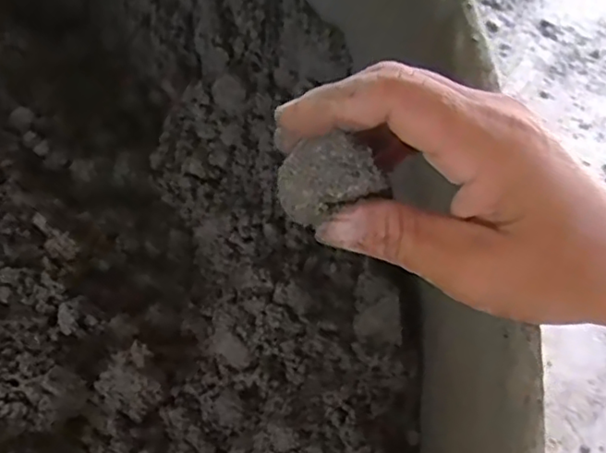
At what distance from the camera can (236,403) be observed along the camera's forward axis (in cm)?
41.9

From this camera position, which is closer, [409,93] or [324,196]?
[409,93]

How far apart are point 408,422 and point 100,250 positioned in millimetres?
274

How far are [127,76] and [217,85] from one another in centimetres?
11.1

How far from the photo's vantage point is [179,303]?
0.500m

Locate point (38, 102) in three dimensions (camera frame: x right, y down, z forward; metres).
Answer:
(-0.234, -0.109, 0.562)

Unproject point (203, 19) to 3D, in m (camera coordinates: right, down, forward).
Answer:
(-0.096, -0.201, 0.612)

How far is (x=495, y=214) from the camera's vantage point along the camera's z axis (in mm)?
191

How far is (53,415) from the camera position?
414 millimetres

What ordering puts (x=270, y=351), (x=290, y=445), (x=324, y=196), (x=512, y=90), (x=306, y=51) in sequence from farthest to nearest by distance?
(x=512, y=90) → (x=306, y=51) → (x=270, y=351) → (x=290, y=445) → (x=324, y=196)

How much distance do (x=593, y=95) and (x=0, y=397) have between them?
1692 mm

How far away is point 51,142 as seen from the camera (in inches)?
20.37

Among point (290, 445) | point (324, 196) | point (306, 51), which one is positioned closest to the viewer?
point (324, 196)

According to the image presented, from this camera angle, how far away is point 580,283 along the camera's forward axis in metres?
0.195

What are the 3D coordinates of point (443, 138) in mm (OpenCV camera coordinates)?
(42, -26, 186)

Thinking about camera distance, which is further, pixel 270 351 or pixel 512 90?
pixel 512 90

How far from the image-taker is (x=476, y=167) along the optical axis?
0.186 meters

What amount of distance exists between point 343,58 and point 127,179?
209mm

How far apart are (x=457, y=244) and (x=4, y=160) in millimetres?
407

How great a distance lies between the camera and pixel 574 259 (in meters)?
0.191

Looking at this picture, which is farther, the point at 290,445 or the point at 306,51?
the point at 306,51

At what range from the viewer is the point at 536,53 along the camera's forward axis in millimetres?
1777

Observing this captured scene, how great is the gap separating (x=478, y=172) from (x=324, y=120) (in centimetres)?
5.0
